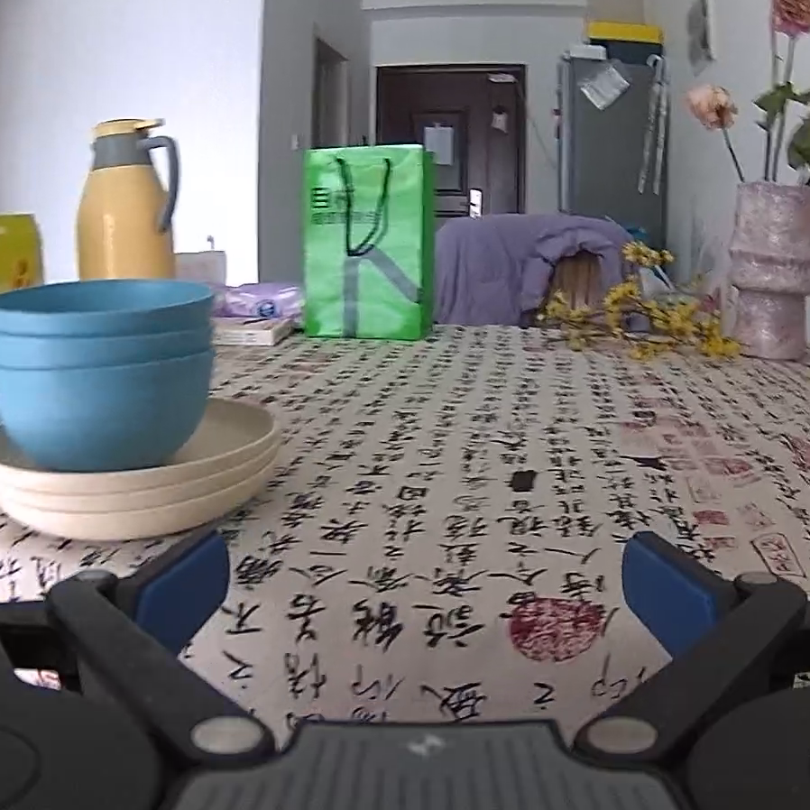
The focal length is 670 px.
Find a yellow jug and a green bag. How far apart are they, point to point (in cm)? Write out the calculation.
Yellow jug: pixel (122, 227), depth ~ 81.0 cm
Green bag: pixel (368, 195), depth ~ 93.1 cm
Difference in the image plane ~ 32.7 cm
Depth difference = 93.1 - 81.0 = 12.1 cm
Total distance = sqrt(difference in the image plane**2 + depth difference**2) = sqrt(32.7**2 + 12.1**2) = 34.9 cm
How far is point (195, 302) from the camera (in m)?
0.36
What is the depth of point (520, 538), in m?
0.36
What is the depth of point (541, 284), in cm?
157.8
